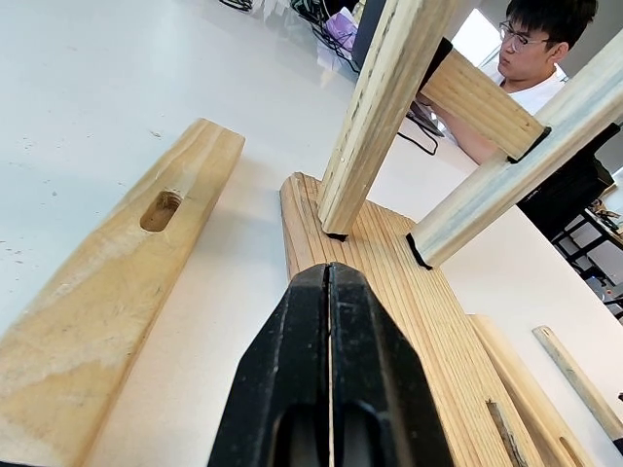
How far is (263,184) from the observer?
24.6 centimetres

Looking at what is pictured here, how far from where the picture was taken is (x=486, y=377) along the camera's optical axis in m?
0.19

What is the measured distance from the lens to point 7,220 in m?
0.13

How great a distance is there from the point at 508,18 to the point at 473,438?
1.11 meters

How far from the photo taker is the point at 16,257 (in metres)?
0.12

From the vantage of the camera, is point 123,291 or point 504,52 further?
point 504,52

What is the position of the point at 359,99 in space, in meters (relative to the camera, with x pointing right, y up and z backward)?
(0.022, 0.087, -0.168)

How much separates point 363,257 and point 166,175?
133mm

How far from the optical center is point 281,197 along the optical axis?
237 millimetres

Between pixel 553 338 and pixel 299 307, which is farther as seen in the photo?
pixel 553 338

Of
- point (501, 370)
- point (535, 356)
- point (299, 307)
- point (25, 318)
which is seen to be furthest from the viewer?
point (535, 356)

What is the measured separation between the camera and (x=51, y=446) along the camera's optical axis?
0.08 metres

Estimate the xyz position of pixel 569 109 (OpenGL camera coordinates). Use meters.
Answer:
(0.144, 0.083, -0.169)

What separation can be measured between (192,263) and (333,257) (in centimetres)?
8.4

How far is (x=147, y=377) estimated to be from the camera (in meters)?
0.12

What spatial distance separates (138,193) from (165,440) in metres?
0.11

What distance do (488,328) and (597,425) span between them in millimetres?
171

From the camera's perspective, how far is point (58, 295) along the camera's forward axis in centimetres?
10.3

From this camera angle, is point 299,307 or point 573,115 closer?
point 299,307

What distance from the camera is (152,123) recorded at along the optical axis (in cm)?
22.2

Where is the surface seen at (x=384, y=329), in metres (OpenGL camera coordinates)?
(0.014, -0.017, -0.065)

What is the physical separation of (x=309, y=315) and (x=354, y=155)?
4.94 inches

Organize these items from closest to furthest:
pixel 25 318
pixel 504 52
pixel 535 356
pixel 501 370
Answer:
pixel 25 318
pixel 501 370
pixel 535 356
pixel 504 52
